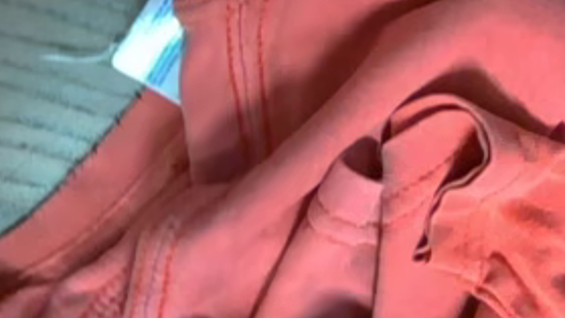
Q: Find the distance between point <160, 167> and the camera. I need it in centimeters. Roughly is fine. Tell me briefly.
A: 19 centimeters or so.
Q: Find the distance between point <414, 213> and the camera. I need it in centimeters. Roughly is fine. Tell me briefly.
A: 16 centimeters or so.
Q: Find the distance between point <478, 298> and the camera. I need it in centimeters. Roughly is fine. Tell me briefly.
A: 17 centimeters or so.
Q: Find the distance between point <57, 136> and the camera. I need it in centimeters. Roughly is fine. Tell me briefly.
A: 18 centimeters or so.
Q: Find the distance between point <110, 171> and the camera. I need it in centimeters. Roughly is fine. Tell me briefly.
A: 19 centimeters or so.
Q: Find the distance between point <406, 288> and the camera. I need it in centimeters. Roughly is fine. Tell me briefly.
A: 17 centimeters or so.
